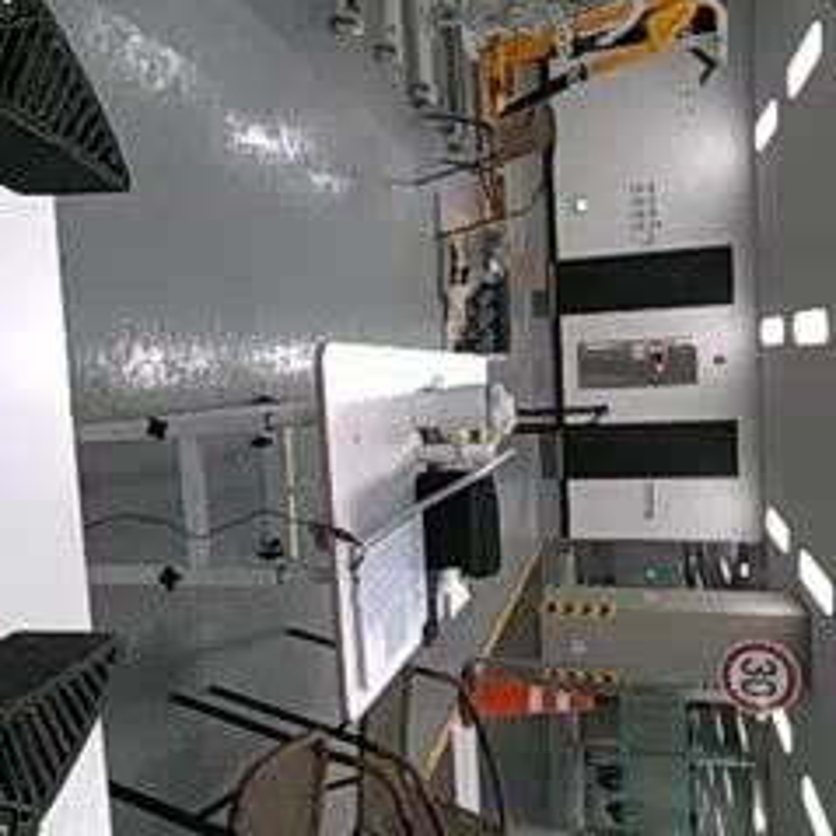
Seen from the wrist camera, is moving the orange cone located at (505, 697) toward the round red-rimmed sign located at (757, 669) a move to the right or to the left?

right

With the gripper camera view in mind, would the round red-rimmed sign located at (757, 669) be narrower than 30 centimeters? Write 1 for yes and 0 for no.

0

